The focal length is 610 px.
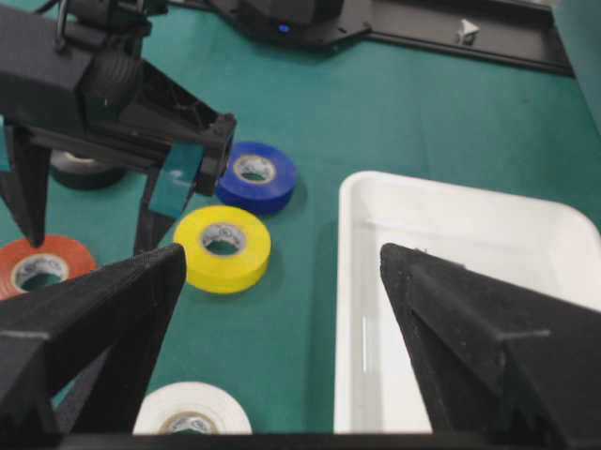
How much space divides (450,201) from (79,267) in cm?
29.6

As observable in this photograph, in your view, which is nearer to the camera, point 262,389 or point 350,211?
point 262,389

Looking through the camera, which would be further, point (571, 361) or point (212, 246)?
point (212, 246)

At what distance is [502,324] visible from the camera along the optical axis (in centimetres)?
9.2

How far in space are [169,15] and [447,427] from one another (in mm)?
661

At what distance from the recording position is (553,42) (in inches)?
31.46

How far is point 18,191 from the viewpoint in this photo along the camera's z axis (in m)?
0.341

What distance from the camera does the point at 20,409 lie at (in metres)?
0.079

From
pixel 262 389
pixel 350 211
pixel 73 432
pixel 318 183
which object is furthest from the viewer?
pixel 318 183

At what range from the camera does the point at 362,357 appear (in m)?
0.427

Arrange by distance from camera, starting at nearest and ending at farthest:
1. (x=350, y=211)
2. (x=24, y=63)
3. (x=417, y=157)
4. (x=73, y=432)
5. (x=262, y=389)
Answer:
(x=73, y=432) → (x=24, y=63) → (x=262, y=389) → (x=350, y=211) → (x=417, y=157)

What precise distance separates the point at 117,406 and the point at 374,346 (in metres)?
0.333

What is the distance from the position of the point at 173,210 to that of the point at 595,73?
0.574 m

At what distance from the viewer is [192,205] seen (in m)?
0.499

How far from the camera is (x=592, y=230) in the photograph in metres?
0.498

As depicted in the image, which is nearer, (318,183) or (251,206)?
(251,206)

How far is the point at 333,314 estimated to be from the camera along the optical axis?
0.450 m

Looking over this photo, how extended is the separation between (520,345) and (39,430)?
6.8 cm

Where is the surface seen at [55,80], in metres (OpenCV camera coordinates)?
(-0.112, -0.071, 0.285)

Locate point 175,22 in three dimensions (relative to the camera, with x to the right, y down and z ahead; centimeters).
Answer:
(-13.5, -23.4, 67.9)

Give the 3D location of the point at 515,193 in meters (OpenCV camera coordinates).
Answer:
(0.207, -0.037, 0.578)

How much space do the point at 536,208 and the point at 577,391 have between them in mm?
467

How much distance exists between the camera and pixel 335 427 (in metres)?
0.352
